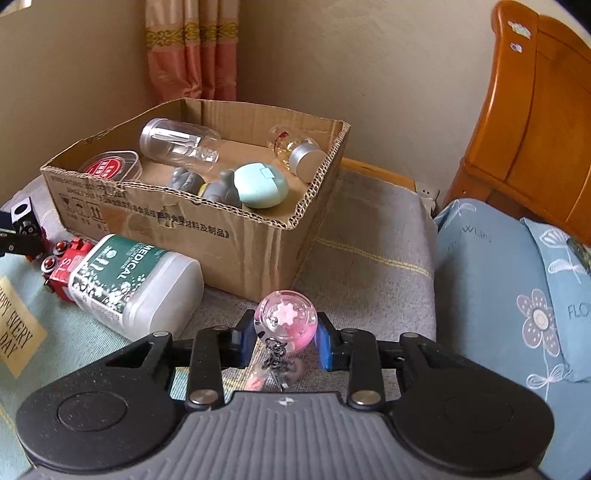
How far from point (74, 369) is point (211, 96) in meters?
0.732

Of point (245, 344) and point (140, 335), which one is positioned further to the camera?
point (140, 335)

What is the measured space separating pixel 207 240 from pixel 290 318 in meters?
0.077

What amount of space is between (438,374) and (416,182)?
0.909 meters

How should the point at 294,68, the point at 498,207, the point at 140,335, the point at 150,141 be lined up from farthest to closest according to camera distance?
the point at 294,68
the point at 498,207
the point at 150,141
the point at 140,335

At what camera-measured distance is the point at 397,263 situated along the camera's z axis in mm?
247

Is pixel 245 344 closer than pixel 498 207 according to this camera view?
Yes

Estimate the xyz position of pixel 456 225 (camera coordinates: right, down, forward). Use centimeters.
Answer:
(38.6, -6.2, 53.8)

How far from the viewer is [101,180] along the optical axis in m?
0.161

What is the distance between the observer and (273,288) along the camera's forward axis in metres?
0.173

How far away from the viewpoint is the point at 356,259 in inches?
9.62

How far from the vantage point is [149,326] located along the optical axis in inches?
5.30

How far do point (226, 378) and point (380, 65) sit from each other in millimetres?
858

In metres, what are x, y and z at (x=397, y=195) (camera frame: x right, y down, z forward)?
(0.146, -0.075, 0.336)

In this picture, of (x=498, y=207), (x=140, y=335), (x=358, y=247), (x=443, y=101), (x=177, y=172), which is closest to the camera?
(x=140, y=335)

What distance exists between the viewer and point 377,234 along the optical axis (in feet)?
0.898

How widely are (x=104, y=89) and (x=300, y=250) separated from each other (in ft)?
2.340

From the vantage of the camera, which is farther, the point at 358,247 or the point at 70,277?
the point at 358,247

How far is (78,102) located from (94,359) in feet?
2.159

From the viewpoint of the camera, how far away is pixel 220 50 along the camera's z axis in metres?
0.584

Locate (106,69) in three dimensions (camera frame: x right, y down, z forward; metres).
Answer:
(-0.463, -0.472, 0.472)

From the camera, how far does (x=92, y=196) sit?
173 mm

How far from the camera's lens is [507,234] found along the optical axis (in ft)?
1.595
